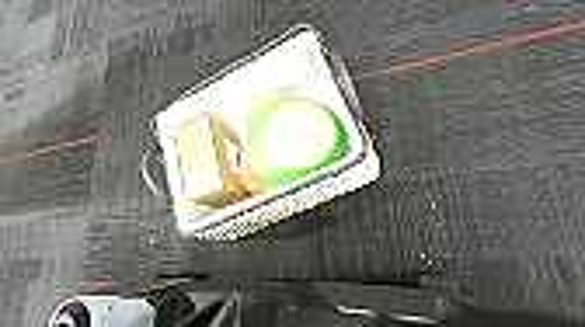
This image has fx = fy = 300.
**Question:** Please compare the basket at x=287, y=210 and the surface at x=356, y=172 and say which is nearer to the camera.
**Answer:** the surface at x=356, y=172

